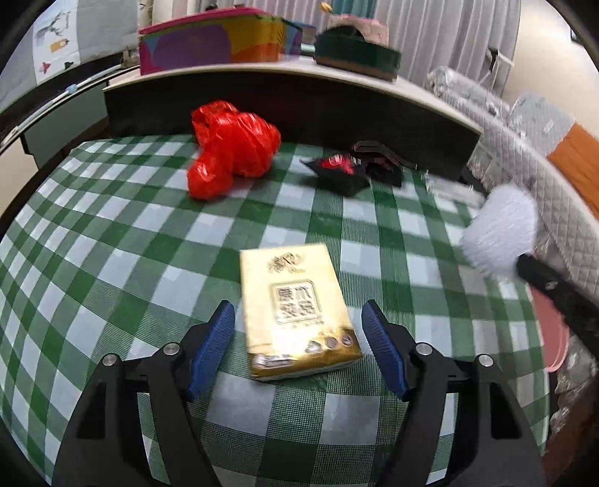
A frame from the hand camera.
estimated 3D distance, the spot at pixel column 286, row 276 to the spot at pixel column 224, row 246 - 6.4 centimeters.
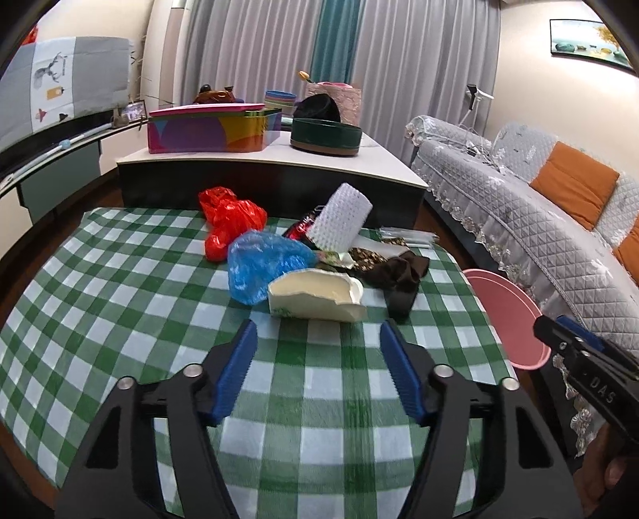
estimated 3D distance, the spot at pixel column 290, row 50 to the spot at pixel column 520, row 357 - 232.0 centimeters.
